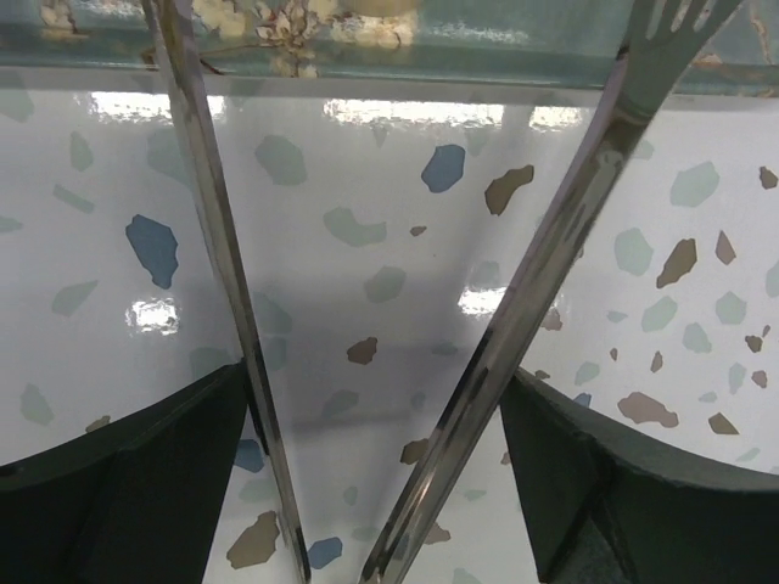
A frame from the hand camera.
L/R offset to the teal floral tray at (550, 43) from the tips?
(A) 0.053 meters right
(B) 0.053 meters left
A
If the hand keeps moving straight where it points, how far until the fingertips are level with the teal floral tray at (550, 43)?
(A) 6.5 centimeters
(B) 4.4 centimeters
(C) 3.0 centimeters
A
